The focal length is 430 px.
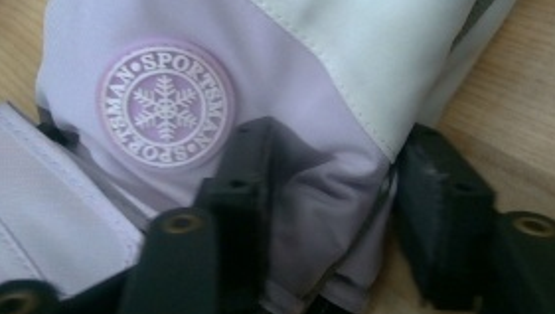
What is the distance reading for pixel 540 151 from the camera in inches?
3.94

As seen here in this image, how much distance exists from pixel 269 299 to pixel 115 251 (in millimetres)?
34

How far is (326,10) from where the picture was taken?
84 mm

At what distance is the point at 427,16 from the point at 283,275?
0.059 meters

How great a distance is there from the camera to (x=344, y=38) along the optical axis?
0.274 ft

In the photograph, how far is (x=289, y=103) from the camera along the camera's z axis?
0.090 metres

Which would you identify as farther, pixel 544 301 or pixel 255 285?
pixel 255 285

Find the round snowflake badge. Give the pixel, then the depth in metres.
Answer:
[164,105], 0.094 metres

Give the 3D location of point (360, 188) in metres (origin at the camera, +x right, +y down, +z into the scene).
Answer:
(0.017, 0.006, 0.087)

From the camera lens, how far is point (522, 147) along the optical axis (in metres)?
0.102

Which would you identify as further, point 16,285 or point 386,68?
point 386,68

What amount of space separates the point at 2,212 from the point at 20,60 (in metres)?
0.155

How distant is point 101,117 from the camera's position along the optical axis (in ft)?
0.318

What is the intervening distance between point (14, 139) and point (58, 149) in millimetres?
14

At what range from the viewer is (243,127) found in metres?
0.093

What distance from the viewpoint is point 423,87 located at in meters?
0.084

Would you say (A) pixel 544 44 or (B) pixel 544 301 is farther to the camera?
(A) pixel 544 44

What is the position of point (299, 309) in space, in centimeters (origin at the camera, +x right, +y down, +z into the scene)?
(0.5, 3.1, 9.0)
